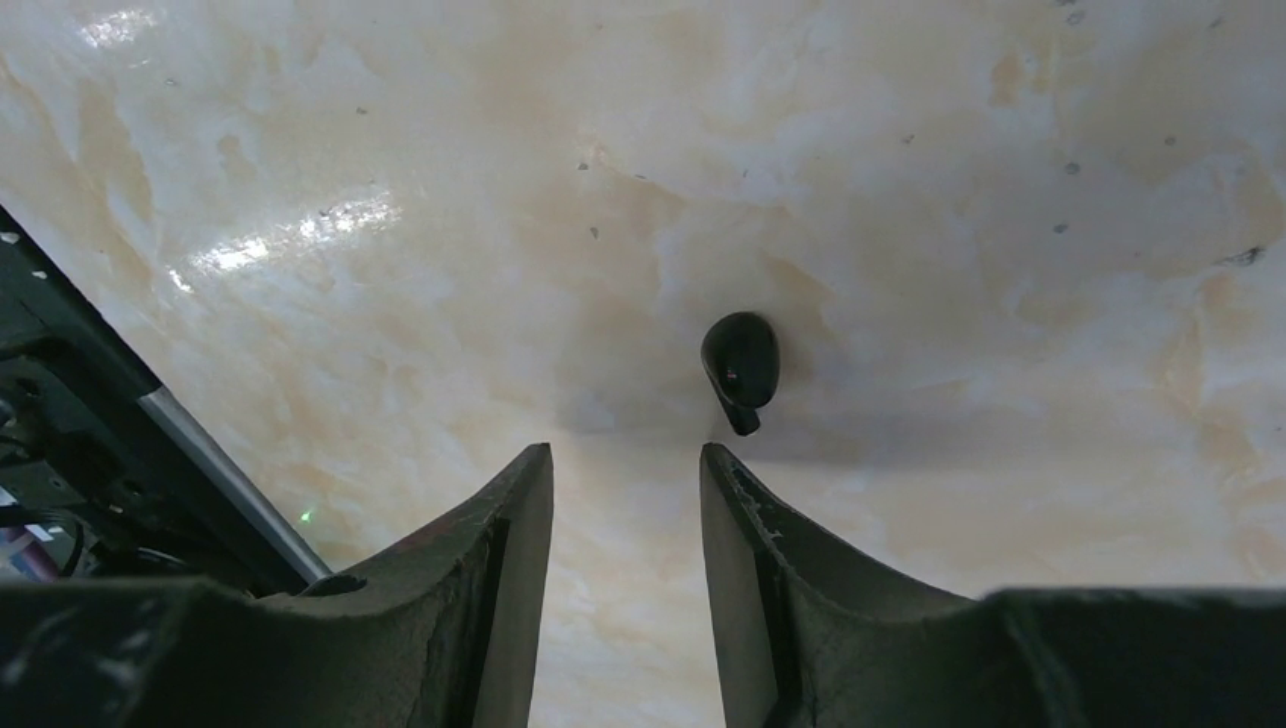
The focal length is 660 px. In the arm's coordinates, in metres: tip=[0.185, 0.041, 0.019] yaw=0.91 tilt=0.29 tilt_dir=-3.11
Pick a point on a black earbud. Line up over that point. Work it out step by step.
Black earbud: pixel (739, 348)
Where the gripper would land: (633, 432)
Error right in the picture ~ 0.022 m
Error up in the picture ~ 0.034 m
Picture right, in the arm's axes = (cos(yaw), sin(yaw)) = (cos(0.91), sin(0.91)) = (0.614, 0.790)
Picture up, in the arm's axes = (-sin(yaw), cos(yaw)) = (-0.790, 0.614)
Move = error right * picture right + error up * picture up = 0.022 * (0.614, 0.790) + 0.034 * (-0.790, 0.614) = (-0.013, 0.038) m
Target = tip + move = (0.185, 0.041) + (-0.013, 0.038) = (0.172, 0.079) m
Distance to move = sqrt((-0.013)**2 + 0.038**2) = 0.040 m
Lined up to begin with (within 0.02 m)? 0.040 >= 0.02, so no
